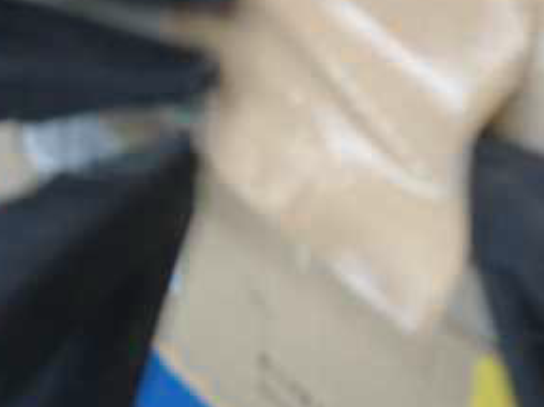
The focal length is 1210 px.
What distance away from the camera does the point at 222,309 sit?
0.195 m

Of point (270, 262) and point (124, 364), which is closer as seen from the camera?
point (124, 364)

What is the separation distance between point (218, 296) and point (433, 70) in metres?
0.076

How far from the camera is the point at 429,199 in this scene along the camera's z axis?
0.455 feet

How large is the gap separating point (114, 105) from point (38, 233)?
50mm

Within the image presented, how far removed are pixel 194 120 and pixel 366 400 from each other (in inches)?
1.85

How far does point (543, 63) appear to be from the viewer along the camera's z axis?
0.395 ft

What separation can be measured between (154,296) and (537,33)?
51mm

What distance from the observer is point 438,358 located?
0.156 m

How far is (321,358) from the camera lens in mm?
178

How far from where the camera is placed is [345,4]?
0.137 meters

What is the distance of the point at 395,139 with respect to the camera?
5.44 inches

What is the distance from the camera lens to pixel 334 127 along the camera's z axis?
0.482ft

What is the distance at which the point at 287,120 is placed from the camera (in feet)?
0.500

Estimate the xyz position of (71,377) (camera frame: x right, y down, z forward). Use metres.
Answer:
(-0.019, 0.017, 0.118)

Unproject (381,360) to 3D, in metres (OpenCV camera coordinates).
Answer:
(0.015, 0.021, 0.167)

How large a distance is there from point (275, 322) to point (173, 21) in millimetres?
50

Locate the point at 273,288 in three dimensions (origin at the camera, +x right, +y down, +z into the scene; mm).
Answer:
(0, 13, 181)

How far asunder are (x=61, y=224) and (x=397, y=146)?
4.9 cm
